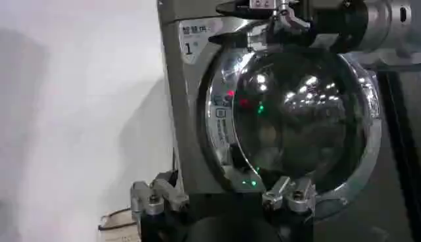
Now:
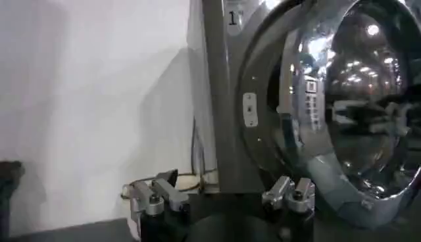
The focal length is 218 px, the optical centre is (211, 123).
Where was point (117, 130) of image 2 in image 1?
[95, 161]
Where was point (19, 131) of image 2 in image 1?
out of view
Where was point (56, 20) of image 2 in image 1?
[37, 59]
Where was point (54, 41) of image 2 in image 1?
[35, 78]
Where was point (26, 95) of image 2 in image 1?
[2, 130]
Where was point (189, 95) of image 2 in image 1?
[167, 123]
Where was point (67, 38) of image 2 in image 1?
[47, 74]
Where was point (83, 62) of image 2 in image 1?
[62, 96]
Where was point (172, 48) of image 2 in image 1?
[149, 80]
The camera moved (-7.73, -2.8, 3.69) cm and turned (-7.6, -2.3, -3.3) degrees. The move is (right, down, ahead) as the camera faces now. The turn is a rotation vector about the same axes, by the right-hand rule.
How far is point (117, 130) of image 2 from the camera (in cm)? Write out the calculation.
Same point in image 1: (95, 161)
Lens distortion: small
Without the rotation = (95, 161) rotated by (7.6, 2.3, 3.3) degrees = (106, 125)
Parallax in x = 106 - 117 = -11 px
Pixels from centre = 106 - 211 = -105 px
Depth = (focal length * move right - pixels from centre * move ahead) / parallax = (218 * (-7.73) - (-105) * 3.69) / (-11) = (-1685.14 - (-387.45)) / (-11) = -1297.69 / (-11) = 118.0 cm
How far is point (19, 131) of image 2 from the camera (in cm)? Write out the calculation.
Same point in image 1: out of view, so can't triangulate
Depth by eye ≈ 110.0 cm
